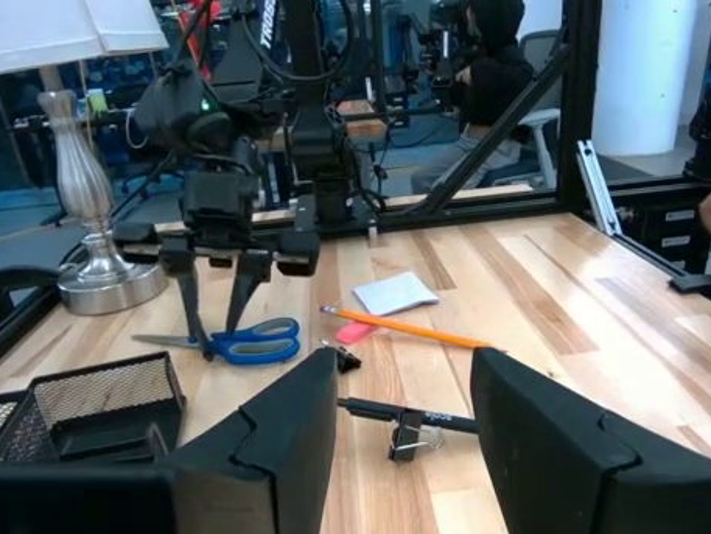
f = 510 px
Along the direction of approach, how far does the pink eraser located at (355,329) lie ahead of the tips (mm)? 362 millimetres.
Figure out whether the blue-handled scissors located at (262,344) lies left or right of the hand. Left.
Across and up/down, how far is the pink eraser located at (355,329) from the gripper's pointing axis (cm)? Left: 1.7 centimetres, down: 15.7 centimetres.
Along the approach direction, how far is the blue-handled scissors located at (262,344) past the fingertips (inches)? 13.2 inches.
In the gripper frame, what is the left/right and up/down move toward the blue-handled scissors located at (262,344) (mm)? Left: 105 millimetres, down: 161 millimetres.
